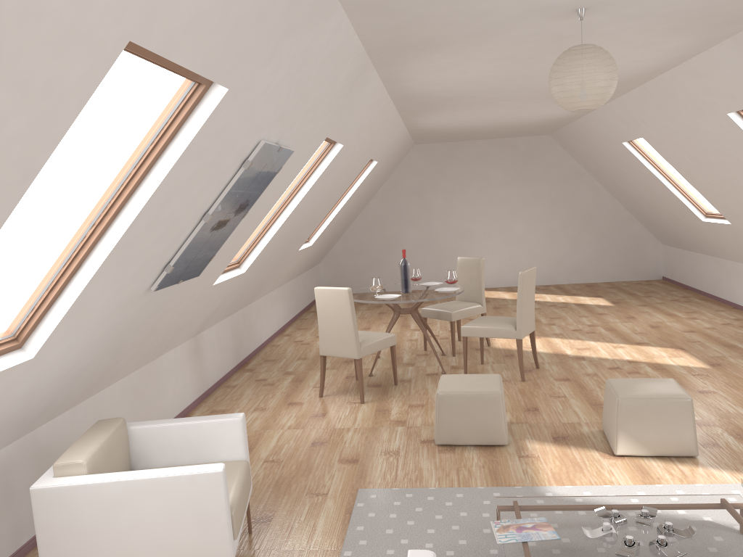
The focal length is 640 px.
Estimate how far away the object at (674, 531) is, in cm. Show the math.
Edges: (657, 527), (695, 534)
Physical span ≈ 16.7 cm
Span in the image = sqrt((695 - 657)^2 + (534 - 527)^2) = 39 px
Distance from the camera = focal length * physical span / span in the image = 640 * 16.7 / 39 = 274.1 cm
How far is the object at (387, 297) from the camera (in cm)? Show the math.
Edges: (374, 296), (399, 296)
Physical span ≈ 23.6 cm
Span in the image = 399 - 374 = 25 px
Distance from the camera = focal length * physical span / span in the image = 640 * 23.6 / 25 = 604.2 cm
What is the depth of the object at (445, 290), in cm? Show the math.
Edges: (434, 290), (459, 289)
Physical span ≈ 24.2 cm
Span in the image = sqrt((459 - 434)^2 + (290 - 289)^2) = 25 px
Distance from the camera = focal length * physical span / span in the image = 640 * 24.2 / 25 = 619.5 cm
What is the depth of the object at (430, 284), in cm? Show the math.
Edges: (418, 285), (442, 283)
Physical span ≈ 24.9 cm
Span in the image = sqrt((442 - 418)^2 + (285 - 283)^2) = 24 px
Distance from the camera = focal length * physical span / span in the image = 640 * 24.9 / 24 = 664.0 cm
